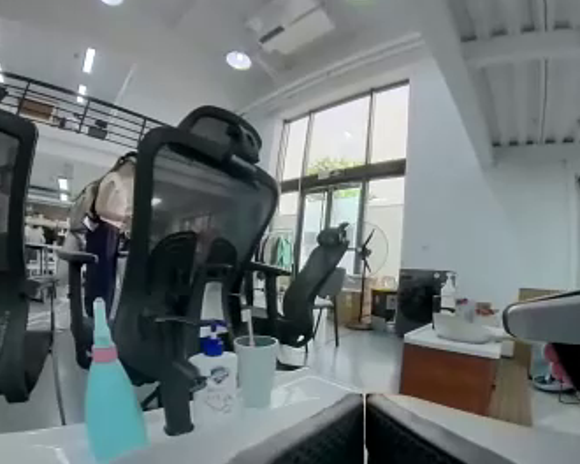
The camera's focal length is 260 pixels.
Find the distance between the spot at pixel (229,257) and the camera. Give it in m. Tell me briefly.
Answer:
From the lens, the spot at pixel (229,257) is about 0.917 m away.
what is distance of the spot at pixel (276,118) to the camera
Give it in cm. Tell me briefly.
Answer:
The spot at pixel (276,118) sits 643.5 cm from the camera.
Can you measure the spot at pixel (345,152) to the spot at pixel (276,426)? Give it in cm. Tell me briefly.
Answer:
The spot at pixel (345,152) and the spot at pixel (276,426) are 516.2 cm apart.
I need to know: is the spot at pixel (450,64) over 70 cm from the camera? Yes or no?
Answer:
Yes.
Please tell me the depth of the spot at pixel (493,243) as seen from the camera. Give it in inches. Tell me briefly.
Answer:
Relative to the camera, the spot at pixel (493,243) sits at a depth of 106.0 in.
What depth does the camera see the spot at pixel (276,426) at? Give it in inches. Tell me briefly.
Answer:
The spot at pixel (276,426) appears at a camera distance of 15.2 in.
